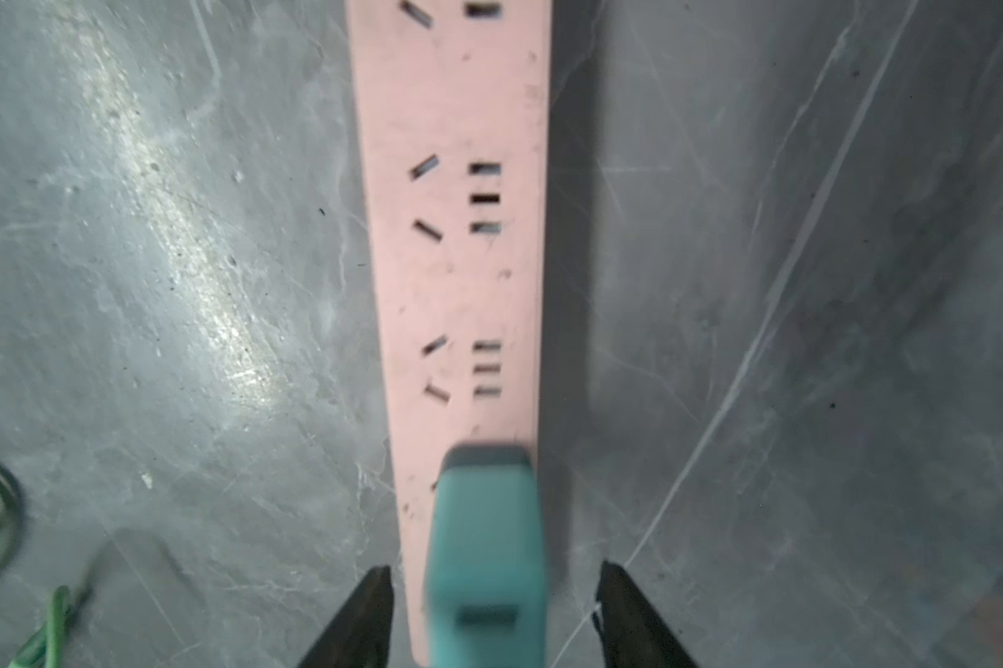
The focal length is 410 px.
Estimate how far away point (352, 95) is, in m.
0.12
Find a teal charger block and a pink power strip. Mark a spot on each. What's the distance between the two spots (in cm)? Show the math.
Teal charger block: at (484, 570), depth ≈ 9.4 cm
Pink power strip: at (450, 220), depth ≈ 10.1 cm
Gap across the image ≈ 7.7 cm
Depth gap = 10.1 - 9.4 = 0.7 cm
Straight-line distance = √(gap across the image² + depth gap²) = √(7.7² + 0.7²) = 7.7 cm
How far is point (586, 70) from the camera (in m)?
0.12
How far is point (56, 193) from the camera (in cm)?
11.9
